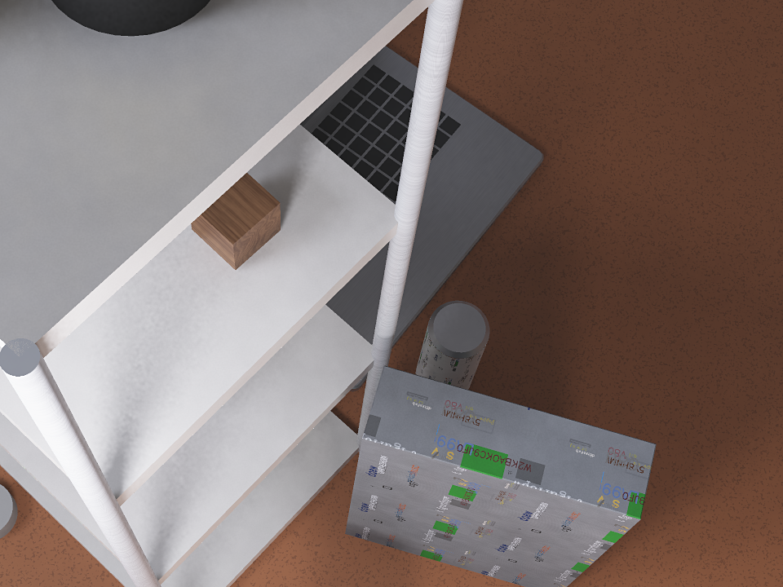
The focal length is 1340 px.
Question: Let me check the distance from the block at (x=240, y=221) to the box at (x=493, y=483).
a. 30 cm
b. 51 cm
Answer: a

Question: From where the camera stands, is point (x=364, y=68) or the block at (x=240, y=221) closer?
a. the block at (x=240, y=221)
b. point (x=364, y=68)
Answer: a

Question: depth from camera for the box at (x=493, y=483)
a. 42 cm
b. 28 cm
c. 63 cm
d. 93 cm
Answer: d

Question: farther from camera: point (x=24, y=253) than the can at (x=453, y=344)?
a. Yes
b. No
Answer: b

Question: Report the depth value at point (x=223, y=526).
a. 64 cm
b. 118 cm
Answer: b

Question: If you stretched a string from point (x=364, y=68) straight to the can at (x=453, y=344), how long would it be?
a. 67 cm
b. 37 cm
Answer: b

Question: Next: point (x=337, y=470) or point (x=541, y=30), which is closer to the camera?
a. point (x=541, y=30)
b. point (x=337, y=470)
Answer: b

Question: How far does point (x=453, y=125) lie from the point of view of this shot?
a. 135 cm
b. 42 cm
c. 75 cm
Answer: a

